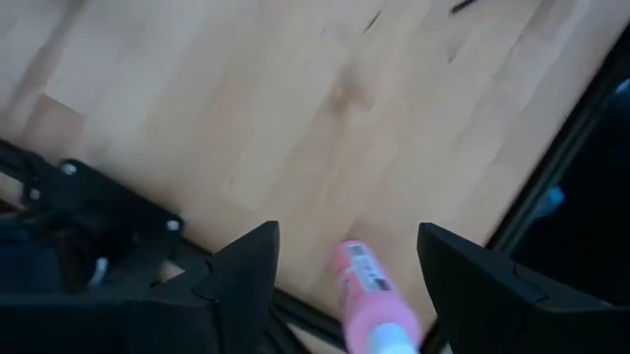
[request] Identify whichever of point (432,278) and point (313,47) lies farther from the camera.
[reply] point (313,47)
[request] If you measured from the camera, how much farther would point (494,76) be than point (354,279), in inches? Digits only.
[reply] 3.4
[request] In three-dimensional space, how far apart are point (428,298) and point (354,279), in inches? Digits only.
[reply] 6.2
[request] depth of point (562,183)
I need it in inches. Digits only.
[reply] 13.7
